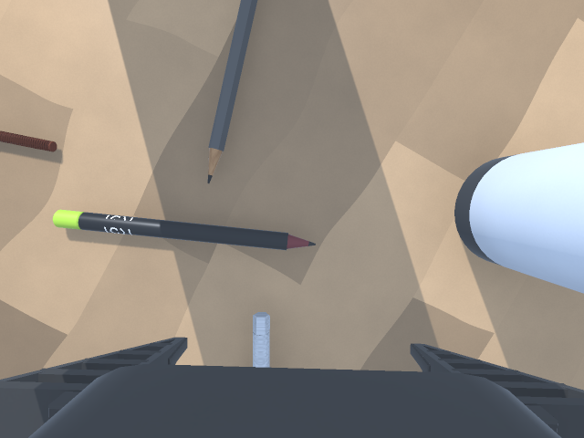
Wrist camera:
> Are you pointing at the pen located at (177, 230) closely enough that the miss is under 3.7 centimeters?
no
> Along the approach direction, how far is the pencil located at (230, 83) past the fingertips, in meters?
about 0.048 meters
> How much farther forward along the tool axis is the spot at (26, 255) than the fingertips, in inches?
about 2.2 inches
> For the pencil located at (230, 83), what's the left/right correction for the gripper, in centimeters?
left 3.7 centimeters
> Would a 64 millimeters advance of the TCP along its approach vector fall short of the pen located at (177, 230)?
no
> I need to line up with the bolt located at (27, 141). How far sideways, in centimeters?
left 14.7 centimeters
